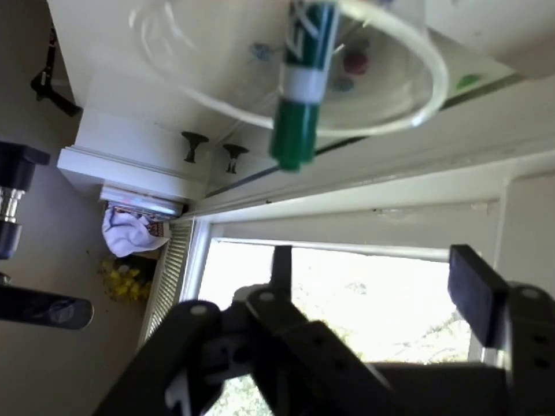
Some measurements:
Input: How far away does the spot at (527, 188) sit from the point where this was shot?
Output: 28.1 centimetres
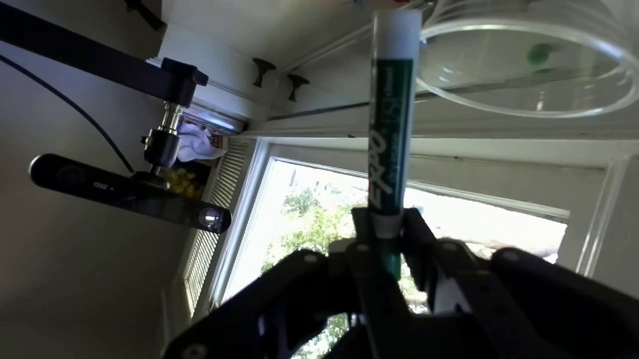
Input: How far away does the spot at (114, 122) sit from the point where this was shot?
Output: 185.7 centimetres
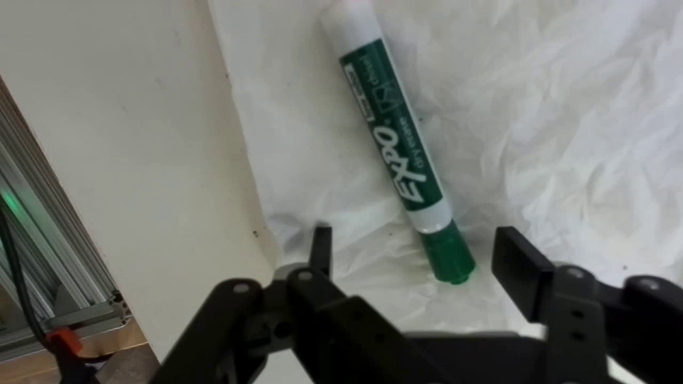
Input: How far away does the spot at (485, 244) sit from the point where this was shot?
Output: 17.5 centimetres
